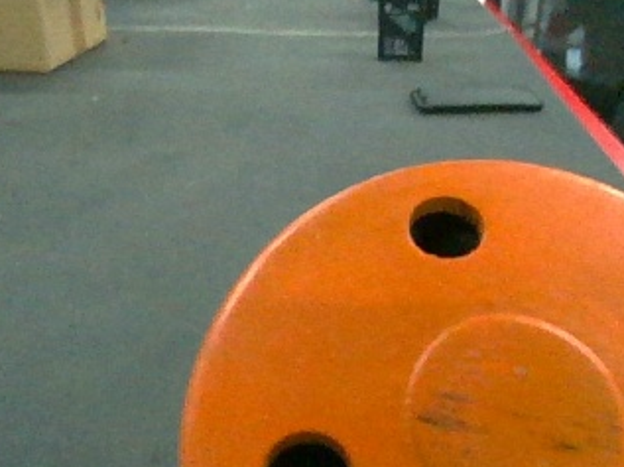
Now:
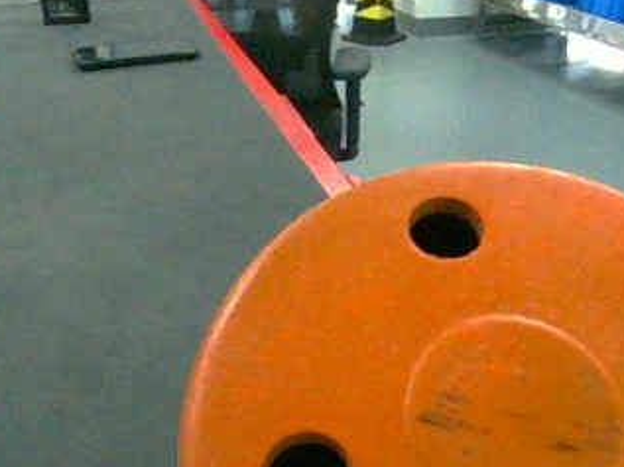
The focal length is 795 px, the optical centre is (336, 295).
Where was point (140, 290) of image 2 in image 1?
hidden
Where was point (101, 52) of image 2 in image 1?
[441, 95]
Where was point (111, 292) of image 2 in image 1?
hidden
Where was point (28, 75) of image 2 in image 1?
[368, 112]
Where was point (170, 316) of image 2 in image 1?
hidden
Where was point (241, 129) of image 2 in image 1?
hidden
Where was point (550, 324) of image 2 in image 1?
moved
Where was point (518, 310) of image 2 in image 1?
moved
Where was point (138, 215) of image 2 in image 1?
hidden
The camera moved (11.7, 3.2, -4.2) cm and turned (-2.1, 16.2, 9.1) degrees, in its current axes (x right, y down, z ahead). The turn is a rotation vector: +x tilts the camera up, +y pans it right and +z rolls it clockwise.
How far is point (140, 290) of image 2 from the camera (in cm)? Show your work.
Match in image 1: hidden, so can't triangulate
Depth ≈ 56.8 cm
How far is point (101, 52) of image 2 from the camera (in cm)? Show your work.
Match in image 1: (441, 95)
Lens distortion: small
Without the rotation = (441, 95) rotated by (2.1, -16.2, -9.1) degrees = (179, 66)
Shift in x = 179 - 101 = 78 px
Pixels from centre = 179 - 336 = -157 px
Depth = (focal length * move right - pixels from centre * move ahead) / shift = (795 * 11.7 - (-157) * (-4.2)) / 78 = (9301.5 - 659.4) / 78 = 8642.1 / 78 = 110.8 cm
